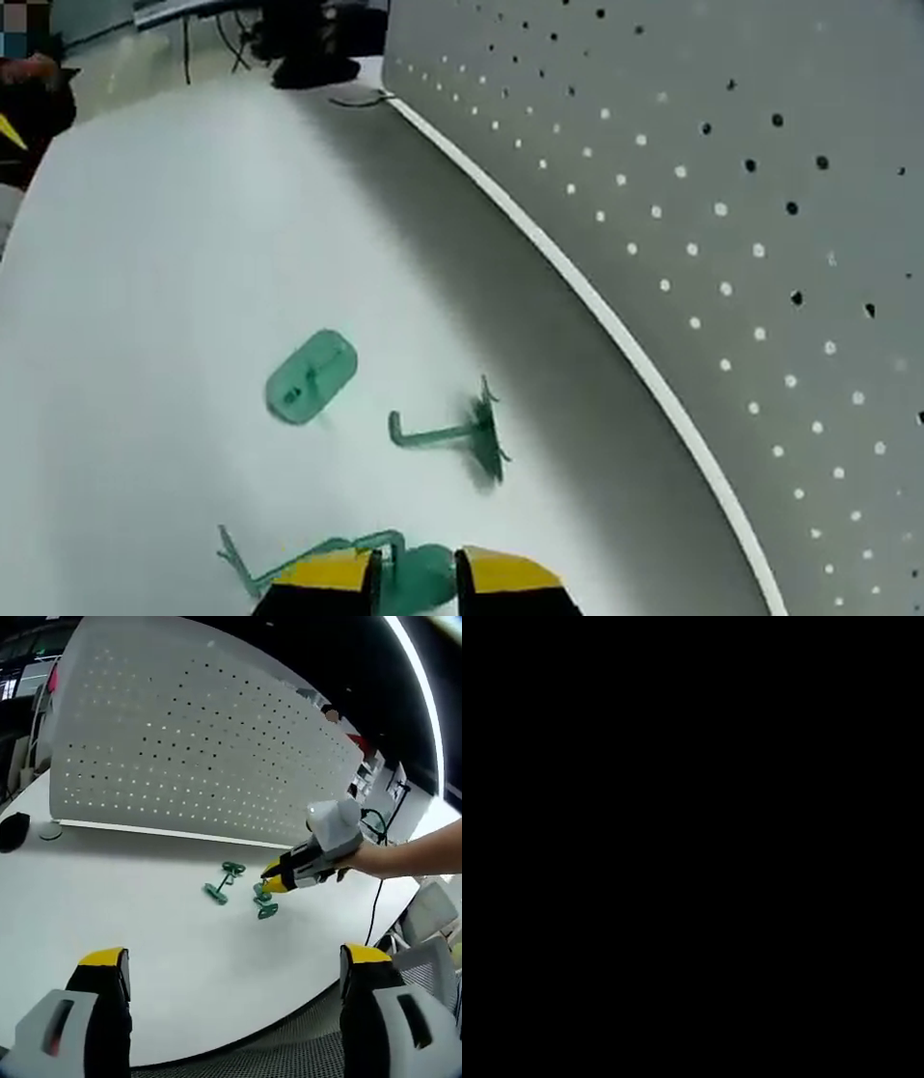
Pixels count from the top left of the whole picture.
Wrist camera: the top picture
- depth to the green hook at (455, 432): 0.164 meters
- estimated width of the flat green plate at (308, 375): 0.025 meters
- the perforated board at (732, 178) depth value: 0.115 meters
